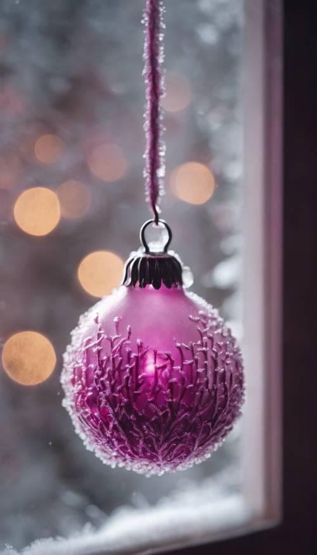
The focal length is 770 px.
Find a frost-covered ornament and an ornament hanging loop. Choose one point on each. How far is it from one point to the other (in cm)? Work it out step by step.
Frost-covered ornament: at (153, 370), depth: about 26.5 cm
Ornament hanging loop: at (158, 225), depth: about 30.6 cm
Difference in the image plane: about 5.3 cm
Depth difference = 30.6 - 26.5 = 4.1 cm
Distance = sqrt(difference in the image plane^2 + depth difference^2) = sqrt(5.3^2 + 4.1^2) = 6.7 cm
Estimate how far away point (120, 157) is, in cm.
40.4
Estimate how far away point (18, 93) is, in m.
0.366
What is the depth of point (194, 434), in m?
0.271
